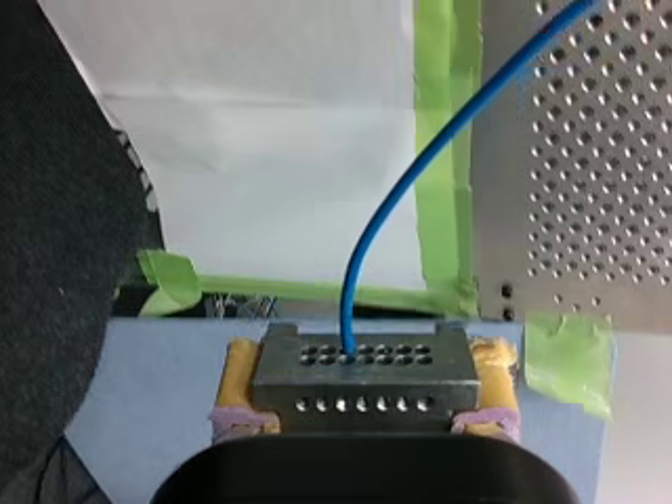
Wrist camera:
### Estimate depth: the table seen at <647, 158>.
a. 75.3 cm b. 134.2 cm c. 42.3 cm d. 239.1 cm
c

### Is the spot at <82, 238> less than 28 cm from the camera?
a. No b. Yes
a

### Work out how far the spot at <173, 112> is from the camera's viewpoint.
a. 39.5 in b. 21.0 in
b

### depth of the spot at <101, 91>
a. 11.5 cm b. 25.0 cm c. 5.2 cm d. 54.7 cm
d

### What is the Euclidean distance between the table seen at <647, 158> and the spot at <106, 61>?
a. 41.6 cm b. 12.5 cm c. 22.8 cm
a

